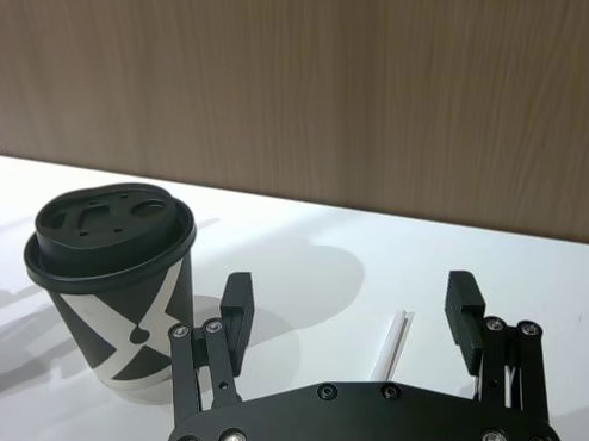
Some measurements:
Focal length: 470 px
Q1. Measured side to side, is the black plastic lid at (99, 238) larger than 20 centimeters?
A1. No.

